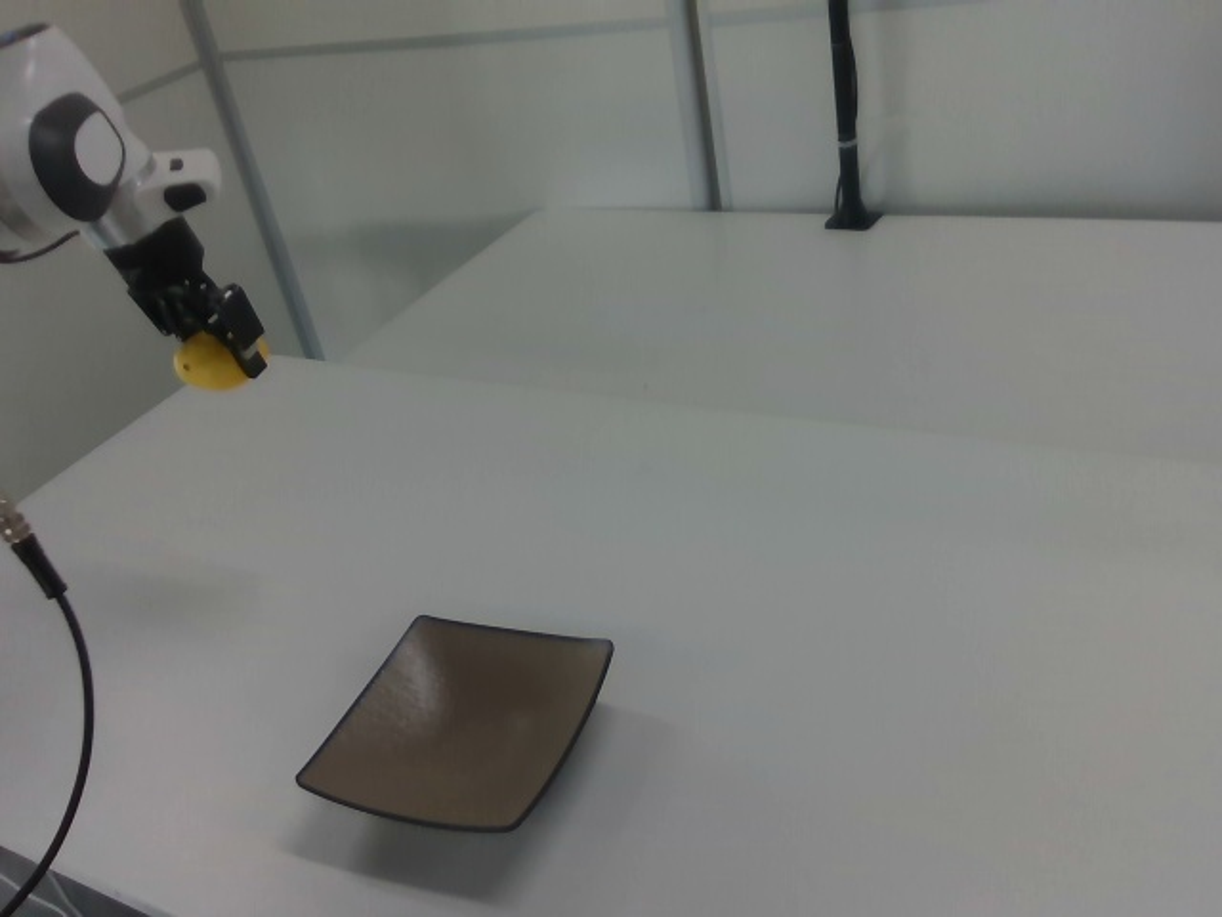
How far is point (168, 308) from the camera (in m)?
1.077
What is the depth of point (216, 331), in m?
1.075
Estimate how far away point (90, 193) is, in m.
0.875
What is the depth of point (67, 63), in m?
0.907
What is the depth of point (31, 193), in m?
0.849
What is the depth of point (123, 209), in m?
0.970
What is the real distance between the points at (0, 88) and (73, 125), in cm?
6.0
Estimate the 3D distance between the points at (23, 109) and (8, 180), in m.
0.057
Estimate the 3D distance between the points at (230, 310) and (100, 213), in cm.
16.4
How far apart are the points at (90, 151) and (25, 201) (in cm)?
6.3
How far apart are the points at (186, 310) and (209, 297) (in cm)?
2.7
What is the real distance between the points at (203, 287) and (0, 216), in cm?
21.1
